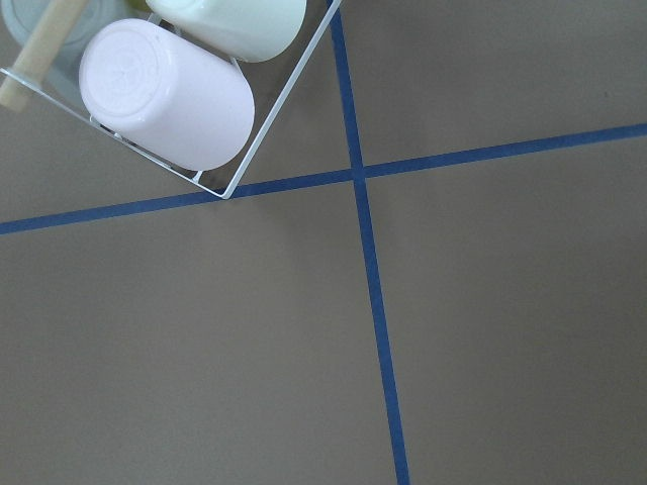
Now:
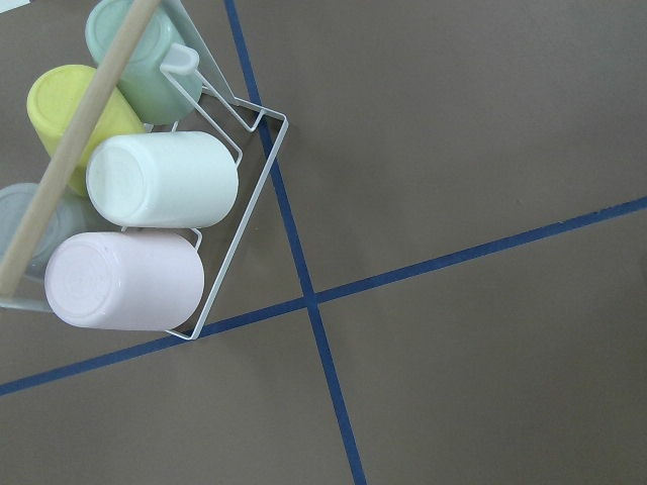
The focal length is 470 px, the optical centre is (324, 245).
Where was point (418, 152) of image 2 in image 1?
[502, 22]
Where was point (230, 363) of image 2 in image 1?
[262, 229]
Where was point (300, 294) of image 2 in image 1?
[348, 165]
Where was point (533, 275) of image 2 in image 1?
[608, 177]
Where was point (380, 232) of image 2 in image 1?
[446, 108]
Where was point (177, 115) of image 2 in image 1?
out of view
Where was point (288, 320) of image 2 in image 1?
[330, 192]
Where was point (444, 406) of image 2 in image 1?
[487, 302]
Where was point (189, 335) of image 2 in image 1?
[221, 194]
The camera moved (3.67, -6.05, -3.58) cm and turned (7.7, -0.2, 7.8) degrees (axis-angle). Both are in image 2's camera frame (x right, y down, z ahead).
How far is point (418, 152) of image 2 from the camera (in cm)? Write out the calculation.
Match in image 1: (502, 22)
Lens distortion: small
With the camera's turn undone = (502, 22) rotated by (-7.7, 0.2, -7.8) degrees = (468, 74)
Parallax in y = 74 - 152 = -78 px
Pixels from centre = 74 - 245 = -171 px
Depth = (focal length * move down - pixels from centre * move ahead) / parallax = (470 * (-6.05) - (-171) * (-3.58)) / (-78) = (-2843.5 - 612.18) / (-78) = -3455.68 / (-78) = 44.3 cm
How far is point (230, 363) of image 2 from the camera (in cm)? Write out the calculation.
Match in image 1: (262, 229)
Lens distortion: small
With the camera's turn undone = (262, 229) rotated by (-7.7, 0.2, -7.8) degrees = (266, 301)
Parallax in y = 301 - 363 = -62 px
Pixels from centre = 301 - 245 = 56 px
Depth = (focal length * move down - pixels from centre * move ahead) / parallax = (470 * (-6.05) - 56 * (-3.58)) / (-62) = (-2843.5 - (-200.48)) / (-62) = -2643.02 / (-62) = 42.6 cm
